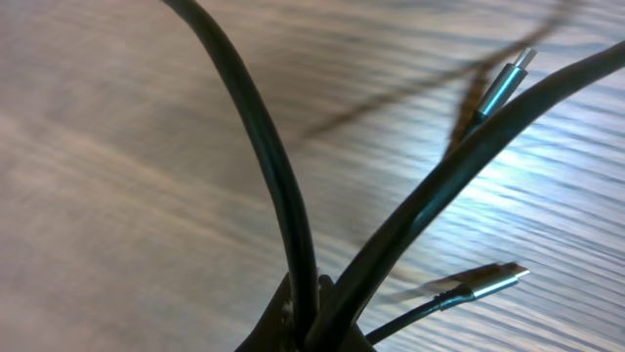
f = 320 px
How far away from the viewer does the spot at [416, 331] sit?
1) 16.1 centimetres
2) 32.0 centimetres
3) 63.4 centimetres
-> 1)
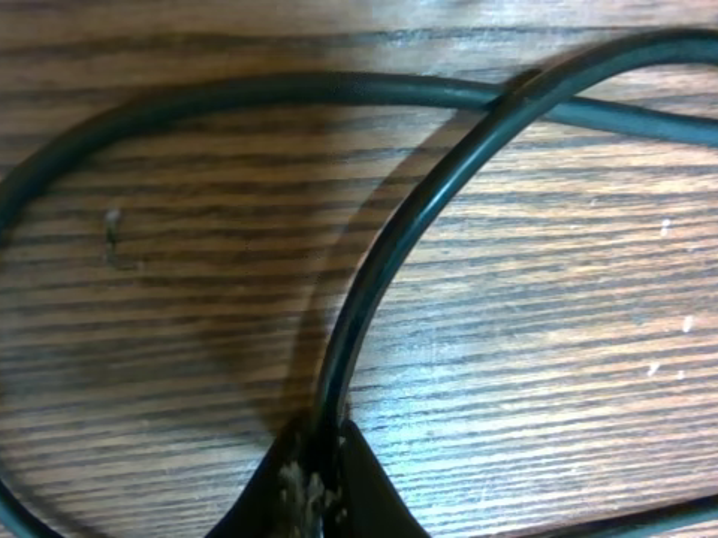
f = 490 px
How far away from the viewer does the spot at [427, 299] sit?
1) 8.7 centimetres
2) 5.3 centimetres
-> 1)
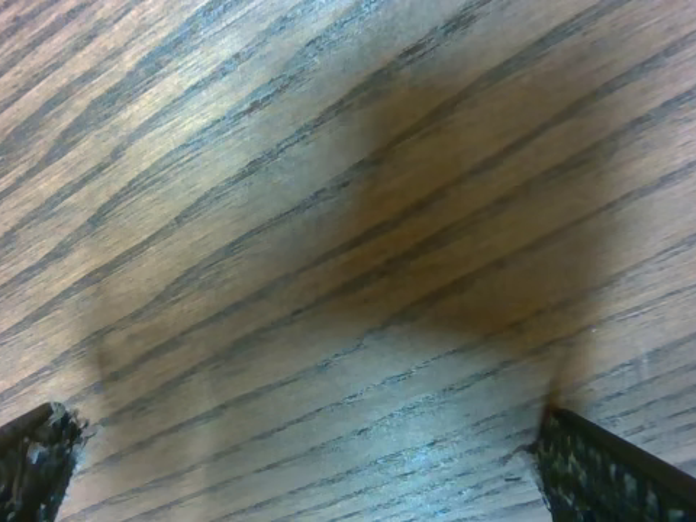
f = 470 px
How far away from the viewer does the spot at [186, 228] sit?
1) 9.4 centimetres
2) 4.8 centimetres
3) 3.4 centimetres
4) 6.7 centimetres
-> 1)
